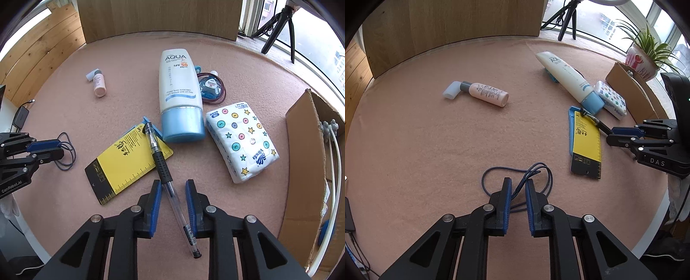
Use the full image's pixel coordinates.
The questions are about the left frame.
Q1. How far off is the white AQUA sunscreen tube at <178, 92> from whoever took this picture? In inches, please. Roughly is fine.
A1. The distance from the camera to the white AQUA sunscreen tube at <178, 92> is 5 inches.

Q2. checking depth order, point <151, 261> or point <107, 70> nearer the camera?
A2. Of point <151, 261> and point <107, 70>, the camera is closer to point <151, 261>.

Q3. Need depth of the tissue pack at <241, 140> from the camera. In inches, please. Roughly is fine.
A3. The distance from the camera to the tissue pack at <241, 140> is 4 inches.

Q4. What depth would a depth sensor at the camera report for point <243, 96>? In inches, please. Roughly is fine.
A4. Looking through the camera, point <243, 96> is about 6 inches away.

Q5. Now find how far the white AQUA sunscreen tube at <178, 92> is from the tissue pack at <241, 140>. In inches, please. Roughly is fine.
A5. Between the tissue pack at <241, 140> and the white AQUA sunscreen tube at <178, 92>, the distance is 3 inches.

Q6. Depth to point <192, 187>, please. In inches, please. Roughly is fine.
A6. Seen from the camera, point <192, 187> lies at a depth of 4 inches.

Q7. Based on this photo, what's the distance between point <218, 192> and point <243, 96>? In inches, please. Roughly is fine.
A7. The distance of point <218, 192> from point <243, 96> is about 5 inches.

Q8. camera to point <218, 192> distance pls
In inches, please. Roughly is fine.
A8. From the viewpoint of this photo, point <218, 192> is 4 inches away.

